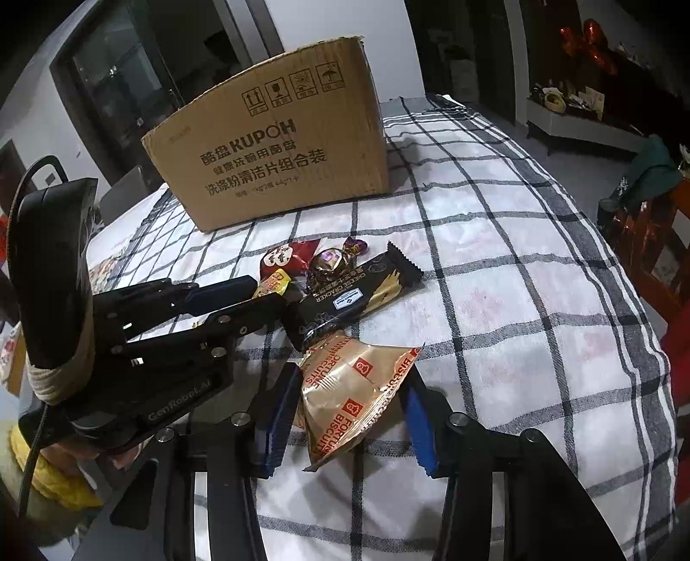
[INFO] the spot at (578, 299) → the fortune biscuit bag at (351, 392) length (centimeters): 16
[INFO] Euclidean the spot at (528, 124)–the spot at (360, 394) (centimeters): 262
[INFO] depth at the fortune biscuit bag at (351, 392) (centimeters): 10
